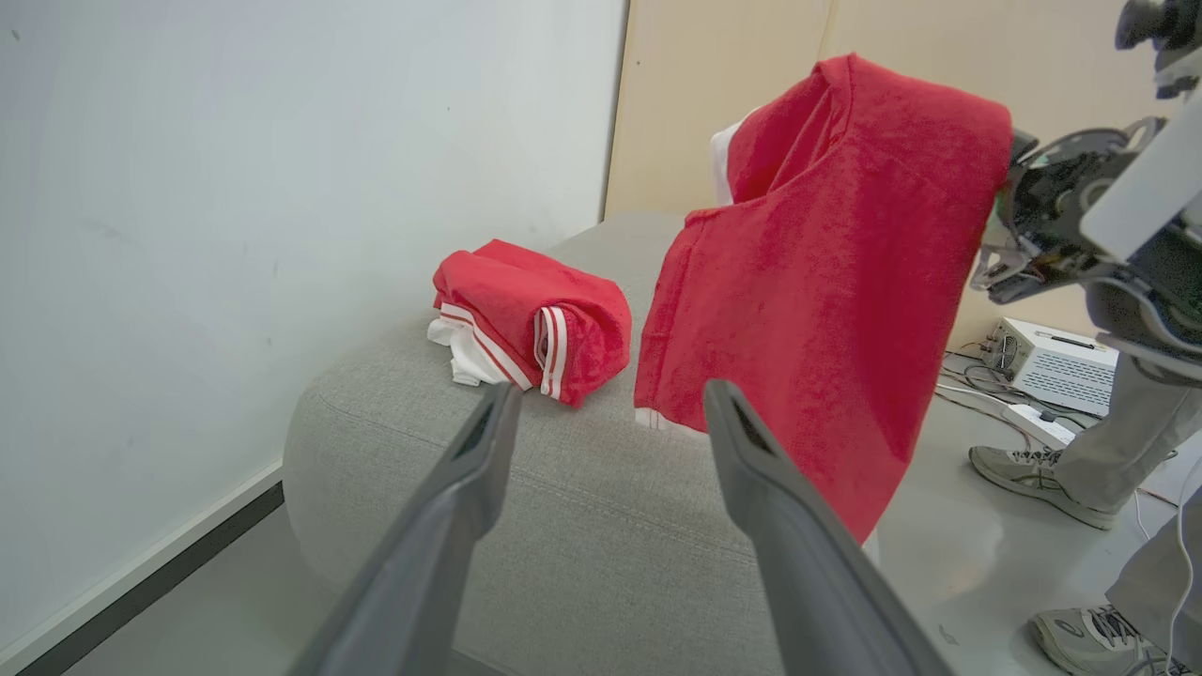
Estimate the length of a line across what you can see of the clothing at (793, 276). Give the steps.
True size ≈ 14.2 cm
Opposite edges: (677, 238), (950, 329)
Size in pixels = sqrt((950 - 677)^2 + (329 - 238)^2) = 288 px
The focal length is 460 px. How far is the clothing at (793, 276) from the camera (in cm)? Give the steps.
Depth = focal length * true size / size in pixels = 460 * 14.2 / 288 = 22.7 cm
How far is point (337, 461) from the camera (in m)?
0.40
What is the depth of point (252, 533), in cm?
63.1
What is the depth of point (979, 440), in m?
1.08
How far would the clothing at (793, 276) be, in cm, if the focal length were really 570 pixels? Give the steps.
Depth = focal length * true size / size in pixels = 570 * 14.2 / 288 = 28.1 cm
